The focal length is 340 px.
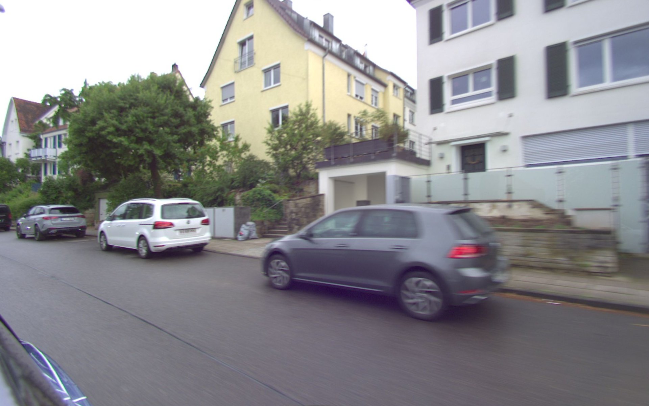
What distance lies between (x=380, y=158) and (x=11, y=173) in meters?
46.3

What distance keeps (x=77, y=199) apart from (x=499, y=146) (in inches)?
1255

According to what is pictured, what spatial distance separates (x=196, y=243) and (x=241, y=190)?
6295 millimetres

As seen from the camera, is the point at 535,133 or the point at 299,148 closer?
the point at 535,133

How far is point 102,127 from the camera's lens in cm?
1676

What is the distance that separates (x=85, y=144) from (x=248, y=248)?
12706 millimetres

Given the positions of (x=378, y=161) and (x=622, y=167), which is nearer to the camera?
(x=622, y=167)

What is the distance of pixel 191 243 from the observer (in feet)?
32.0

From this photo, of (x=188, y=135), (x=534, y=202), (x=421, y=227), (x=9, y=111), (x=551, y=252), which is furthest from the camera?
(x=9, y=111)

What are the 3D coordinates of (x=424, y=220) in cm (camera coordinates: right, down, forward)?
(136, 23, 436)

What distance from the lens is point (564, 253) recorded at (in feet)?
21.1

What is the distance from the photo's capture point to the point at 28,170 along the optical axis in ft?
132

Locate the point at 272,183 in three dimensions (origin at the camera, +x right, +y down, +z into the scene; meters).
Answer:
(-2.20, -0.83, 15.92)

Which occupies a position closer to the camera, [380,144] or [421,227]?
[421,227]

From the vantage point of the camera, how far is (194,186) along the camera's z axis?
63.9 feet

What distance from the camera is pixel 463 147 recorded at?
44.0 feet

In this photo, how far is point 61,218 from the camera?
52.0 feet

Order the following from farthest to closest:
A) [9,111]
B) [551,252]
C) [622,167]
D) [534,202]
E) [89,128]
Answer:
[9,111] > [89,128] > [534,202] > [622,167] > [551,252]

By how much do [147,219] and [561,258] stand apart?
10028 millimetres

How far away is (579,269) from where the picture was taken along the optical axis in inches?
249

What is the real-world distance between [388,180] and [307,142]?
22.7 feet

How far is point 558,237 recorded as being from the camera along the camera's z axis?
6514 mm

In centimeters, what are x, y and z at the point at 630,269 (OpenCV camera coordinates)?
(576, 122, 624)
